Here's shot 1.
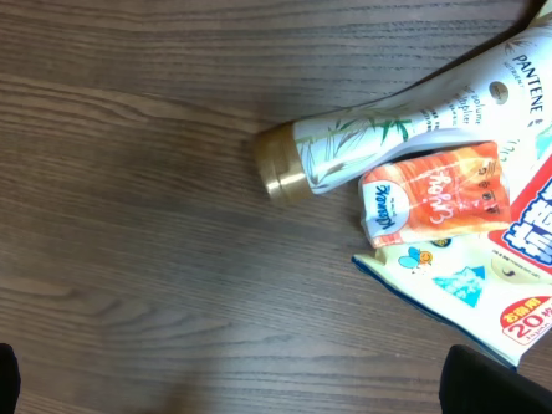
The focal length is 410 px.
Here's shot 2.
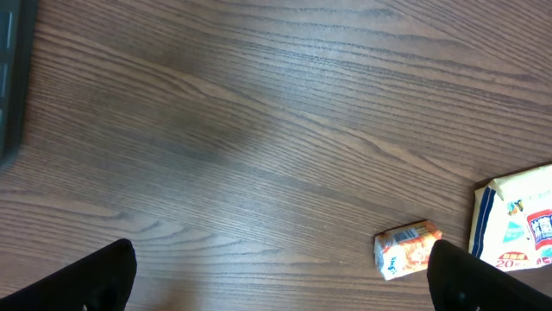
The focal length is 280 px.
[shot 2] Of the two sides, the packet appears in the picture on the right.
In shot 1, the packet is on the right.
